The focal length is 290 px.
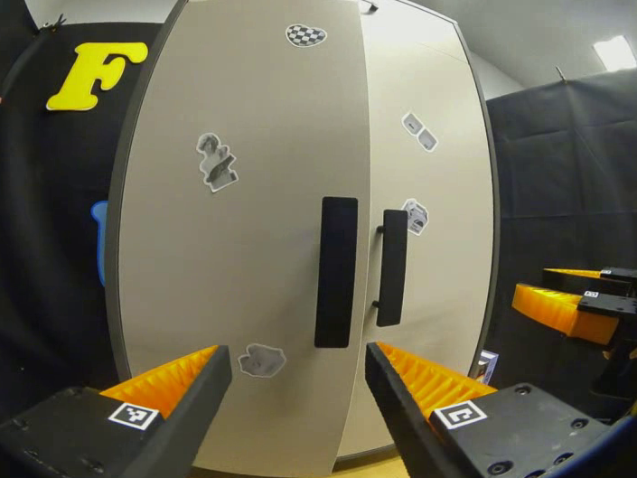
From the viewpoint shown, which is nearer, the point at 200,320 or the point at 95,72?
the point at 200,320

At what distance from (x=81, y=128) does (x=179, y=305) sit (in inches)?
28.38

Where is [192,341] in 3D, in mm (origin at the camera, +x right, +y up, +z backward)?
(-107, -103, -220)

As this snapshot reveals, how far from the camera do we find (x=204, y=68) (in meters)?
0.214

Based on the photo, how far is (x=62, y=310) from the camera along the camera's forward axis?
525mm

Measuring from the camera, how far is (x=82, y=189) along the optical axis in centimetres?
55.2

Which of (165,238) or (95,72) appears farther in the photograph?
(95,72)

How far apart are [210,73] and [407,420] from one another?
312mm

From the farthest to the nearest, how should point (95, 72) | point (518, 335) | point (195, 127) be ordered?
point (518, 335) > point (95, 72) > point (195, 127)

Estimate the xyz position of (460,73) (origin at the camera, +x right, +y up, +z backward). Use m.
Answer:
(0.254, 0.312, -0.377)

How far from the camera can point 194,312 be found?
0.220m

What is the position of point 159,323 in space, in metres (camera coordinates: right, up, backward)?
(-0.136, -0.088, -0.217)

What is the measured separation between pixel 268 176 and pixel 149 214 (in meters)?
0.109

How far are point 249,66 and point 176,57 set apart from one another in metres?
0.084

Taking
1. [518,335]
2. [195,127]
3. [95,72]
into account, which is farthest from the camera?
[518,335]

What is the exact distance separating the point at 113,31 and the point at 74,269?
884 mm

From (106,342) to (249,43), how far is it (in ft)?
2.734

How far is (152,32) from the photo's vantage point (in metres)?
0.603

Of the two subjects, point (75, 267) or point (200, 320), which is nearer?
point (200, 320)

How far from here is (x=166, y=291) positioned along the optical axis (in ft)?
0.712

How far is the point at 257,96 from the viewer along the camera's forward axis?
8.68 inches

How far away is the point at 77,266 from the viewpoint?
0.553 m

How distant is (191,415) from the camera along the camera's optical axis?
85 mm
